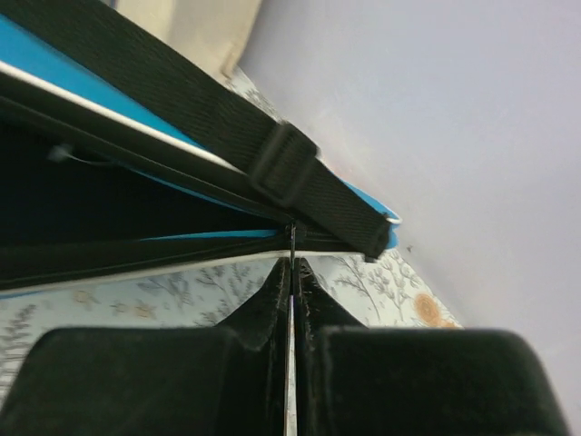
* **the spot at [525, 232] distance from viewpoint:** 35.2 cm
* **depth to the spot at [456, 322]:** 42.5 cm
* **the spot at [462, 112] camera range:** 34.0 cm
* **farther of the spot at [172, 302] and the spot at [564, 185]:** The spot at [564, 185]
